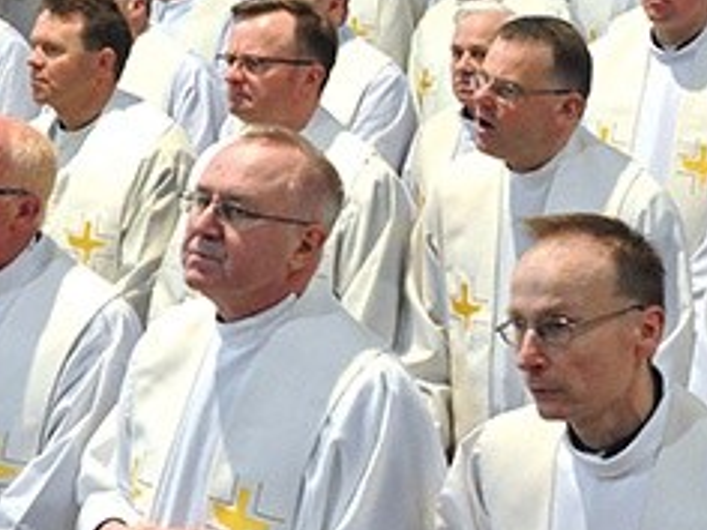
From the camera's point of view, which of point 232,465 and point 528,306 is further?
point 232,465

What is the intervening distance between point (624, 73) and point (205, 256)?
320 cm

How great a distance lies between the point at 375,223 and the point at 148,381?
1.51 m

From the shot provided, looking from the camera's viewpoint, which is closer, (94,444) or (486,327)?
(94,444)

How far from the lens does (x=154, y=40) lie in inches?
318

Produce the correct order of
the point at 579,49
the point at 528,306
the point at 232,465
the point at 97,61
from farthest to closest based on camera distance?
the point at 97,61, the point at 579,49, the point at 232,465, the point at 528,306

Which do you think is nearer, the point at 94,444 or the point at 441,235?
the point at 94,444

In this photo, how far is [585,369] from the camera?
355 cm

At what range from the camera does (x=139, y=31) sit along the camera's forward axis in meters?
8.25

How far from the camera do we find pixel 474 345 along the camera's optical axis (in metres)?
5.55

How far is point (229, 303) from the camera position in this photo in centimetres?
431

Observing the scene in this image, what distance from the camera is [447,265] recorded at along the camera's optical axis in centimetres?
565

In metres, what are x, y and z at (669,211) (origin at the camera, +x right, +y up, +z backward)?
(0.77, 0.13, -5.44)

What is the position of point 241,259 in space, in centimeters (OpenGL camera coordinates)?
(-21, 1, -422)

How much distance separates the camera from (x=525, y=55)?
5252 millimetres

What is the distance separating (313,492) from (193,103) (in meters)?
3.82

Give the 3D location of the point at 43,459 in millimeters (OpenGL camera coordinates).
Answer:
(-619, -390, -4619)

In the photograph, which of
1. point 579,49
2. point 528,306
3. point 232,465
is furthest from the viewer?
point 579,49

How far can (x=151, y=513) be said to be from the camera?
170 inches

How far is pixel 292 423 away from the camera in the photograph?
13.7ft

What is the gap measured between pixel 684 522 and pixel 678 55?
3.51m

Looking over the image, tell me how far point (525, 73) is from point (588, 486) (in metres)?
1.79

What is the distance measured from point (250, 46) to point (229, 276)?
1920 mm
